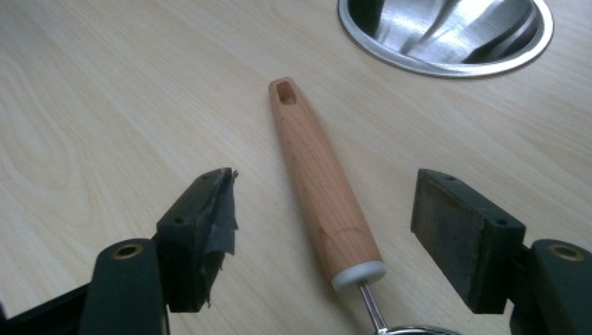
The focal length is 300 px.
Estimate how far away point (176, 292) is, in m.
0.067
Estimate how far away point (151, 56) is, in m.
0.210
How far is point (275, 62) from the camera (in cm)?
20.1
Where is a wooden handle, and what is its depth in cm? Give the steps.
Pixel: (317, 179)
Endpoints: (295, 193), (344, 173)
Size in pixels = sqrt((344 - 295)**2 + (193 - 173)**2) = 53 px
True size ~ 2.3 cm
Distance from the camera = focal length * true size / size in pixels = 300 * 2.3 / 53 = 13.0 cm
